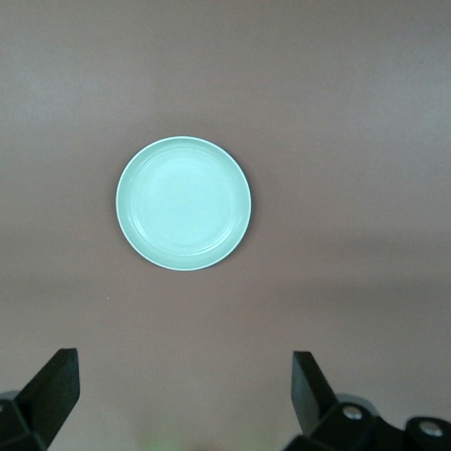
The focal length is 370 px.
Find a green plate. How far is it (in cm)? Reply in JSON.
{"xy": [182, 202], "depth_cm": 55.2}
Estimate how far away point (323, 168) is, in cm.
54.3
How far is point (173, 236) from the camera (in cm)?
56.3
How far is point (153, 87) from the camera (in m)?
0.525
